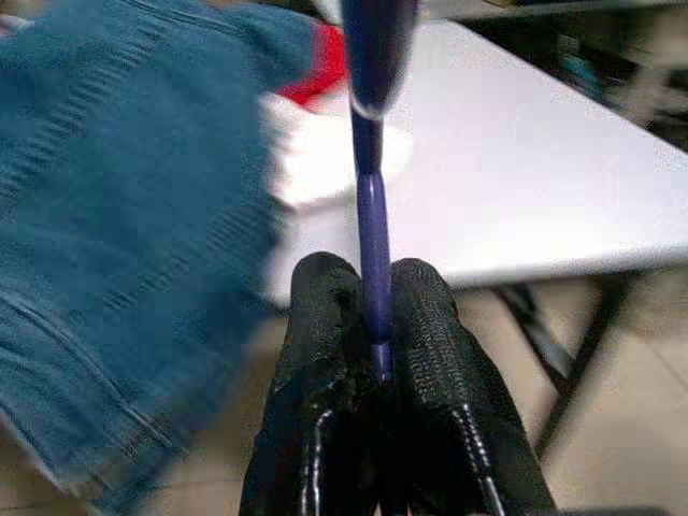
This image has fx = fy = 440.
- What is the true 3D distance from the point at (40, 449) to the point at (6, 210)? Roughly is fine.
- Roughly 11 centimeters
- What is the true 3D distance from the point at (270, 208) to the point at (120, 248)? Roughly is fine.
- Roughly 8 centimeters
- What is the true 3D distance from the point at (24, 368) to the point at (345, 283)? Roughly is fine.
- Roughly 17 centimeters
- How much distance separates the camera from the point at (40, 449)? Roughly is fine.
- Roughly 17 centimeters
